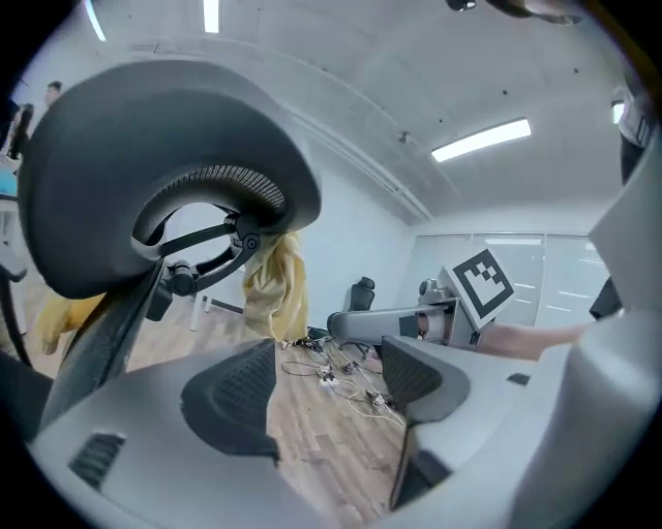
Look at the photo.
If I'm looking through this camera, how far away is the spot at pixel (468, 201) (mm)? 2066
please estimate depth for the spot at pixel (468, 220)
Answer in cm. 200.8
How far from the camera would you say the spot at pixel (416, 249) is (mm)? 2777
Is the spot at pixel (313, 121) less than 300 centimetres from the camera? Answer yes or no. yes
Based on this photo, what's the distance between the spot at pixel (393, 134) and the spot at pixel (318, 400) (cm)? 352.0
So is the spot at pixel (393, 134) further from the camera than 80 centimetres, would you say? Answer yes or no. yes
